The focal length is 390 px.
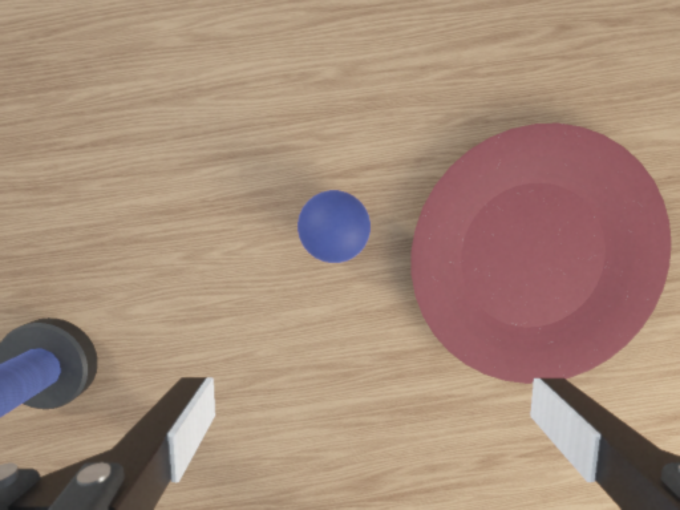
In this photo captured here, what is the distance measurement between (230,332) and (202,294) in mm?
49

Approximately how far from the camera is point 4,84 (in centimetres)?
36.9

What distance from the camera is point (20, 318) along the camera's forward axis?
1.306ft

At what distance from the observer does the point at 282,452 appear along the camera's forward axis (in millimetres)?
424

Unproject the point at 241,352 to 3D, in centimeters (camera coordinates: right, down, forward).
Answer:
(-10.3, 10.2, 40.8)

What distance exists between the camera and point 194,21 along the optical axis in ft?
1.20

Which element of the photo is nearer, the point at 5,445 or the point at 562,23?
the point at 562,23

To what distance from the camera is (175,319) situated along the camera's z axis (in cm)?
40.2

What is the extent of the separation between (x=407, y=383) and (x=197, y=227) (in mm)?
270

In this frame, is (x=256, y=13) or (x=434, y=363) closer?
(x=256, y=13)

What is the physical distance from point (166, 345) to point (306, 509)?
236 millimetres

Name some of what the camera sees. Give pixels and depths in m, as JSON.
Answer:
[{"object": "plate", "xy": [541, 253], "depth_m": 0.398}, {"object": "ball", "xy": [334, 226], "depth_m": 0.326}]

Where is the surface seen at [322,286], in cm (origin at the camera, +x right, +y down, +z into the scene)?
(-1.8, 3.2, 40.1)

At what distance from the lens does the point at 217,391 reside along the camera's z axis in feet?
1.36

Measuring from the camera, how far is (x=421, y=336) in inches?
16.16

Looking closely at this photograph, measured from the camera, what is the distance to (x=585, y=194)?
1.277 feet

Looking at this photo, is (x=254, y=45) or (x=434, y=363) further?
(x=434, y=363)

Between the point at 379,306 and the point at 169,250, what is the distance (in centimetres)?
21.9
